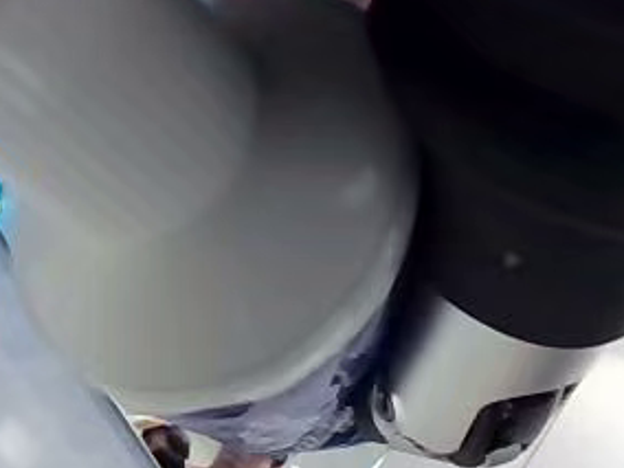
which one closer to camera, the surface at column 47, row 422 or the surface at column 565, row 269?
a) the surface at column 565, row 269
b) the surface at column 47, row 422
a) the surface at column 565, row 269
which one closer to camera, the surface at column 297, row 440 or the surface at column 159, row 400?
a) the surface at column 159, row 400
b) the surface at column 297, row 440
a) the surface at column 159, row 400
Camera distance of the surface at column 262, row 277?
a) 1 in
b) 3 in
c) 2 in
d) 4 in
b) 3 in
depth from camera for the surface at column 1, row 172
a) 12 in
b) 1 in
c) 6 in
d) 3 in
d) 3 in
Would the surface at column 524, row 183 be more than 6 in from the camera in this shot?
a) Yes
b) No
b) No
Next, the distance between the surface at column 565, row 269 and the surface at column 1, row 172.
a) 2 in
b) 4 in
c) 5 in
a) 2 in
